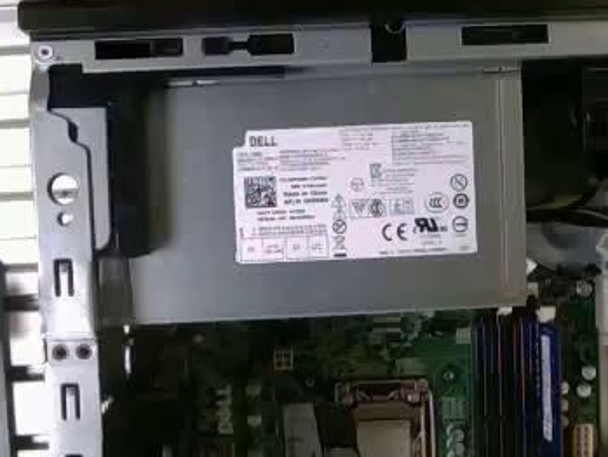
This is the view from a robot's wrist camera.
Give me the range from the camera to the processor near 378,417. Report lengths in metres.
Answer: 0.368
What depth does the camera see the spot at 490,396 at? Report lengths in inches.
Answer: 14.6
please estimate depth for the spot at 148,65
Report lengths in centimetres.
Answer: 20.8
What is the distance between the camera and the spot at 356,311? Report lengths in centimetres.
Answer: 22.6
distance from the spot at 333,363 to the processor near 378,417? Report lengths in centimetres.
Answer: 3.7
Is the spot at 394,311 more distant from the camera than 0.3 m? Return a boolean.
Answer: False
